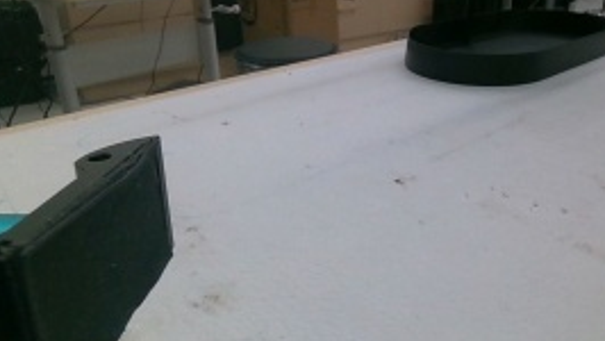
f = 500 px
Q1. Work out how far the spot at (87, 48) is from the camera's viewpoint. I need it in meters. Roughly is fine.
A1. It's 1.8 m away.

Q2. How far into the scene is the spot at (233, 121), counting from the camera? I need it in meters. Roughly is fine.
A2. About 0.4 m.

Q3. Ranking the spot at (517, 103) and the spot at (5, 107) by distance from the camera, which comes out farther?
A3. The spot at (5, 107) is further.

Q4. What is the direct line distance between the spot at (599, 98) and the spot at (5, 107)? I need it in meters. Roughly is fine.
A4. 2.5 m or so.

Q5. Tell me the distance from the viewpoint to the spot at (1, 64). I need it in meters. Roughly is fine.
A5. Maybe 2.3 m.

